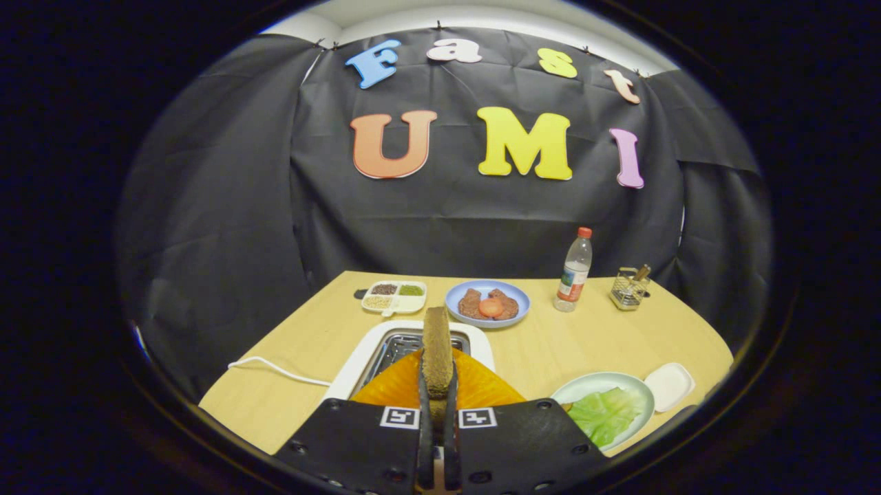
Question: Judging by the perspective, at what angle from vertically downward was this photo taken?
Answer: 73 degrees

